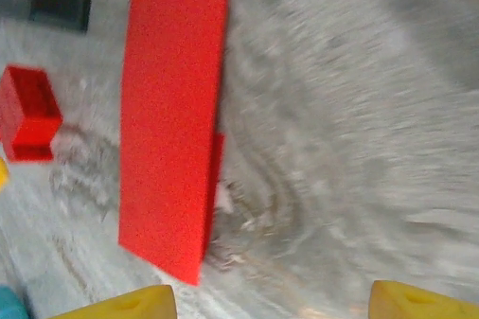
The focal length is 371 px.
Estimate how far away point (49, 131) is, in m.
0.34
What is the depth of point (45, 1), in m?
0.28
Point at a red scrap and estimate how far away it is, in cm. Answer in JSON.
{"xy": [23, 113], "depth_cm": 31.2}
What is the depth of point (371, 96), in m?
0.16
